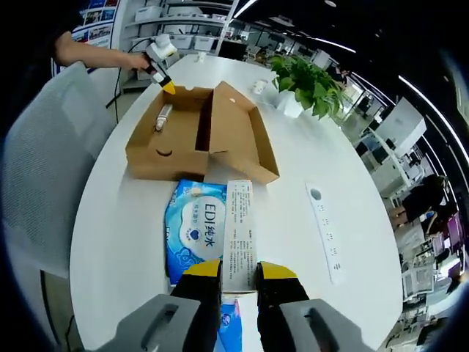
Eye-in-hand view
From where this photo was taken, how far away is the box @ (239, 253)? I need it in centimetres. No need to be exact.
11 centimetres from the camera.
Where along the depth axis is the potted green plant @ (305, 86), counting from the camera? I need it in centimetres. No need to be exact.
Its depth is about 48 centimetres.
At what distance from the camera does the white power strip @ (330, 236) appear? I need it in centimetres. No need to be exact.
35 centimetres, roughly.
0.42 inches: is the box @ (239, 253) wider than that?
Yes
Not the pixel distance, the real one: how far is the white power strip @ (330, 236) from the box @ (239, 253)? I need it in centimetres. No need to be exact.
Approximately 34 centimetres.
